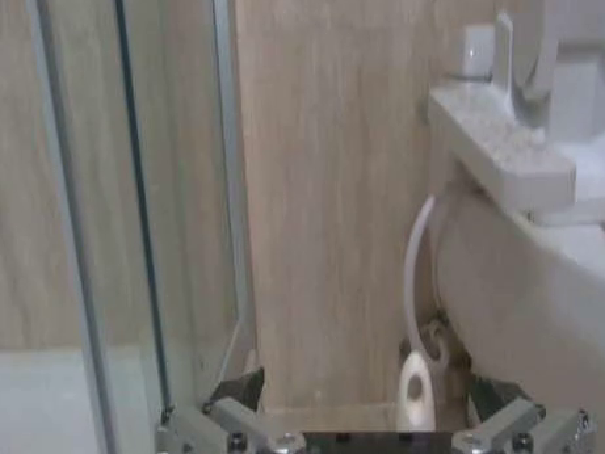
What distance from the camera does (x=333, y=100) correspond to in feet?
2.564

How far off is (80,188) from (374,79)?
52.8 centimetres

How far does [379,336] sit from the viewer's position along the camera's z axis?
0.832m

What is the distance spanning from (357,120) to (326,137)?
0.205 feet

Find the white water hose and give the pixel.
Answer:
(410, 281)

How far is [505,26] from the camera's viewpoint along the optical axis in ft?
1.754

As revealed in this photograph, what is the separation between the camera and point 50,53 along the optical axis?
363 millimetres

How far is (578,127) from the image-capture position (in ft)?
1.544

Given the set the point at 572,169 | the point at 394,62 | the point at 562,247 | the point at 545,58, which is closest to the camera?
the point at 572,169

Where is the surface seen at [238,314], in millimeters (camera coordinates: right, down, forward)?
(-125, 128, 842)

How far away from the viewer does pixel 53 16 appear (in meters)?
0.365

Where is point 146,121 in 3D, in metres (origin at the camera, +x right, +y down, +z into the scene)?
(-0.182, -0.092, 0.525)

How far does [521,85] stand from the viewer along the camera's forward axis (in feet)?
1.590

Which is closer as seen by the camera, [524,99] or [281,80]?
[524,99]

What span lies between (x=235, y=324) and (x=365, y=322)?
252mm

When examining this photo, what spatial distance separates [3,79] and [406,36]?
2.356ft

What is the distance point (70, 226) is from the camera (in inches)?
14.67
